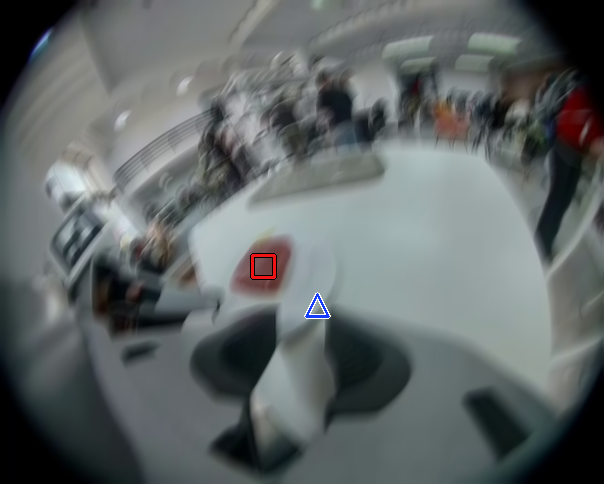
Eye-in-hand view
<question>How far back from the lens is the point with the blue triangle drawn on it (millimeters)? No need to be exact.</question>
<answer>116 mm</answer>
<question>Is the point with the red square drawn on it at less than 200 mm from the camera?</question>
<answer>yep</answer>
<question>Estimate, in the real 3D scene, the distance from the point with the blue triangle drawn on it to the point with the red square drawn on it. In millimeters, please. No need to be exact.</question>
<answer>67 mm</answer>
